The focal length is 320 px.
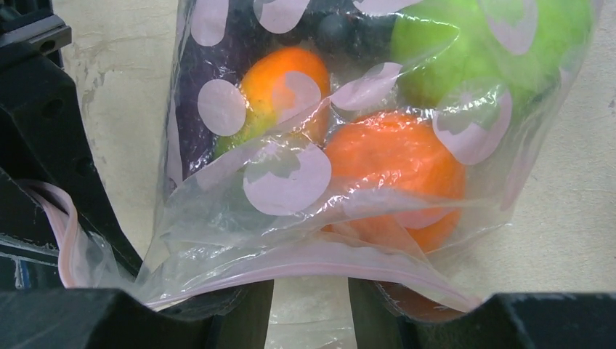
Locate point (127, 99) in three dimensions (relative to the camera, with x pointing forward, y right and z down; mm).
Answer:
(250, -149, -63)

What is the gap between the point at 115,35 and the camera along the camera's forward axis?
10.01 inches

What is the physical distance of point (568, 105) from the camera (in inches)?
6.72

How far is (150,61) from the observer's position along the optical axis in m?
0.245

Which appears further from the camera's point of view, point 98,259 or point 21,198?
point 98,259

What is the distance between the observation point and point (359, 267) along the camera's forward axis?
0.090 meters

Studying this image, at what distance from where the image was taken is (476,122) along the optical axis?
11.6cm

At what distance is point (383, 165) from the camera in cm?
11.0

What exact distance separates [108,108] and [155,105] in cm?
4.7

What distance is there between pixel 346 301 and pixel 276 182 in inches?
5.03

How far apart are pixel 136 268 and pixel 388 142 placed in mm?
145

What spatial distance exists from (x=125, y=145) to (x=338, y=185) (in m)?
0.217

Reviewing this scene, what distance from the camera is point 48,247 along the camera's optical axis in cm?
12.7

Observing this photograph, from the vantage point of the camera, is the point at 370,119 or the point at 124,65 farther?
the point at 124,65

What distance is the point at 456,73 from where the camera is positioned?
12.1 cm

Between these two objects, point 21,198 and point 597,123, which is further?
point 597,123

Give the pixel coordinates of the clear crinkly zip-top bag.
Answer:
(283, 178)

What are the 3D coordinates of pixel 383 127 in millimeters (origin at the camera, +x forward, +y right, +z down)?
(117, 26, -19)
